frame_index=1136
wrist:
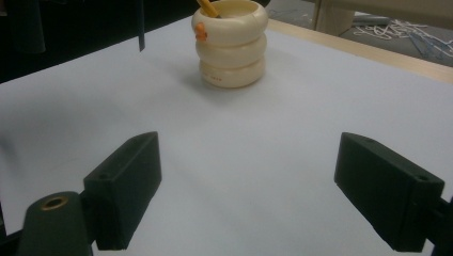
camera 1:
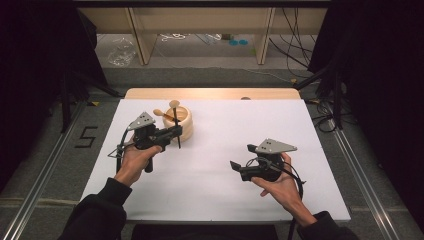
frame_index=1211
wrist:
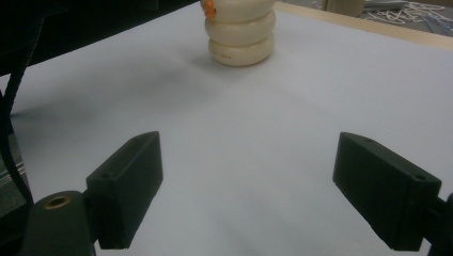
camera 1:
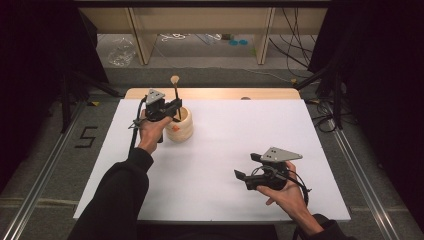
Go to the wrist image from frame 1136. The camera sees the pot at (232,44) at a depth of 29.4 cm.
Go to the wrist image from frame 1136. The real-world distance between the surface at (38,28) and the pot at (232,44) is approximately 20.3 cm.
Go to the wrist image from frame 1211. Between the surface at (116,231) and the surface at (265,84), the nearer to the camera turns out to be the surface at (116,231).
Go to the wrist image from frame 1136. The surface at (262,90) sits 33.7 cm from the camera.
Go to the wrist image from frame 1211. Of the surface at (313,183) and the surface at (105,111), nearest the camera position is the surface at (313,183).
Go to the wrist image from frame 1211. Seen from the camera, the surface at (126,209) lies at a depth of 6.9 cm.
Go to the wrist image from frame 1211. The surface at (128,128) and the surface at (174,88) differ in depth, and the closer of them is the surface at (128,128).
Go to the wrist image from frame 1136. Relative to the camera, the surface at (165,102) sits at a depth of 33.1 cm.
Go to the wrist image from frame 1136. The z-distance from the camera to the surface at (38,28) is 22.2 cm.
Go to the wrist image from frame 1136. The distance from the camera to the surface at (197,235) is 19.6 cm.
